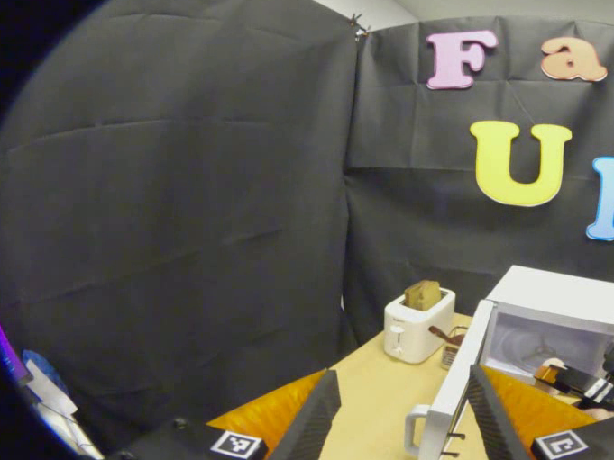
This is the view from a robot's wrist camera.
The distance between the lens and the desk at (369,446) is 39.2 cm.
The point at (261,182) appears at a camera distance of 88.4 cm.
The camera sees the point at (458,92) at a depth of 80.6 cm.
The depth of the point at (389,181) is 99.9 cm.
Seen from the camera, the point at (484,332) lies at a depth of 38.2 cm.
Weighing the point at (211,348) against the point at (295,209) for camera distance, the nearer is the point at (211,348).
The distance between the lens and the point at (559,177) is 61.1 cm.
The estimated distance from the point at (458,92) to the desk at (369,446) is 118.7 cm.
